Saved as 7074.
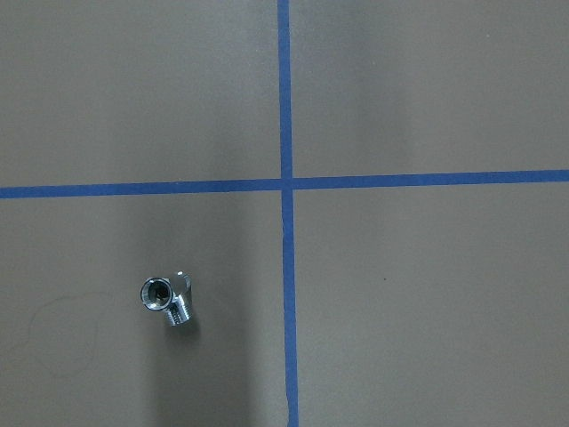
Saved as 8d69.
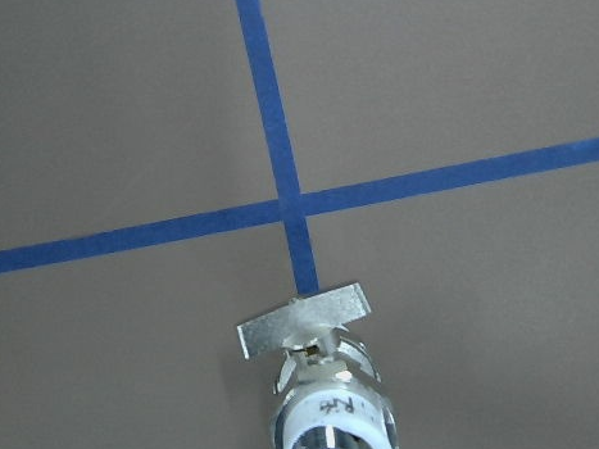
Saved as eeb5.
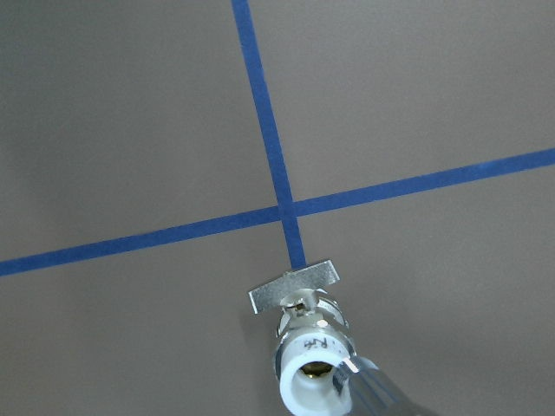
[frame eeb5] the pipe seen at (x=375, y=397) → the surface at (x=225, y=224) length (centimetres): 14.3
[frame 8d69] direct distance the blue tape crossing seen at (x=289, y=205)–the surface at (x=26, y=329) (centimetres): 13.2
